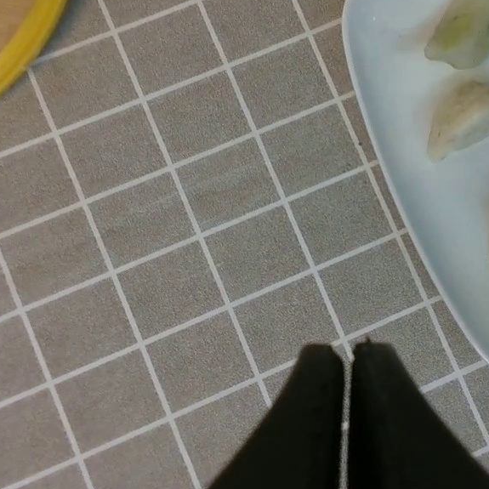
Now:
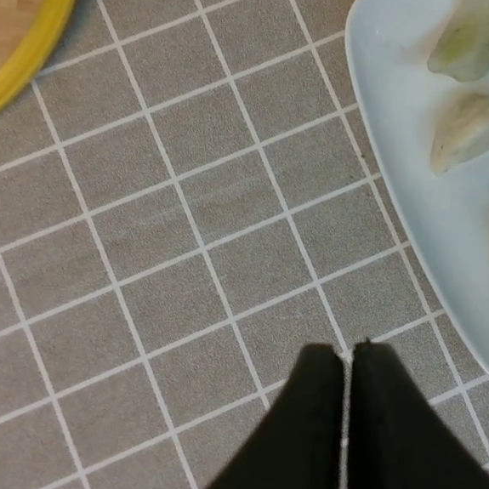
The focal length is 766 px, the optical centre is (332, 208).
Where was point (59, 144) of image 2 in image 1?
[55, 132]
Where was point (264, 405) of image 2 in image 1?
[263, 394]
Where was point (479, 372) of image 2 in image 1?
[475, 358]
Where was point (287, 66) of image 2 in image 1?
[284, 54]
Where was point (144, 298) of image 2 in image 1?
[141, 285]
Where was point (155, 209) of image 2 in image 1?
[151, 197]
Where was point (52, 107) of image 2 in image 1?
[48, 95]
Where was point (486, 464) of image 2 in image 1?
[482, 450]
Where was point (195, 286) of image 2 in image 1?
[192, 273]
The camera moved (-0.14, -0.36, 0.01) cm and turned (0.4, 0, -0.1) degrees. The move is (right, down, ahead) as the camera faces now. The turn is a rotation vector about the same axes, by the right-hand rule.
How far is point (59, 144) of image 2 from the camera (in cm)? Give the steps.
Match in image 1: (55, 132)
Lens distortion: small
Without the rotation = (55, 132) rotated by (-0.4, 0, 0.1) degrees = (55, 137)
Shift in y = 137 - 144 = -7 px, too small to triangulate
Estimated depth ~ 39.7 cm
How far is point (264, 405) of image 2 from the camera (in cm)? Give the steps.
Match in image 1: (263, 394)
Lens distortion: small
Without the rotation = (263, 394) rotated by (-0.4, 0, 0.1) degrees = (263, 400)
Shift in y = 400 - 405 = -5 px, too small to triangulate
Estimated depth ~ 38.5 cm
